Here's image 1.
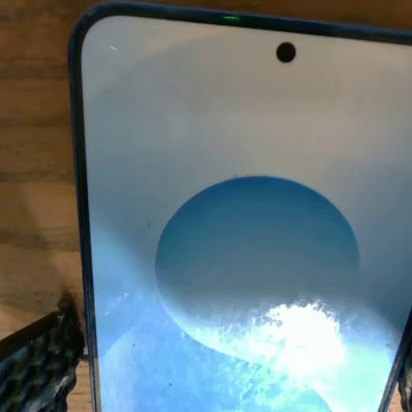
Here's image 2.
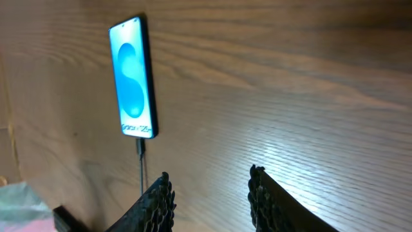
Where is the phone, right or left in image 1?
right
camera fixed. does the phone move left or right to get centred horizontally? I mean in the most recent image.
right
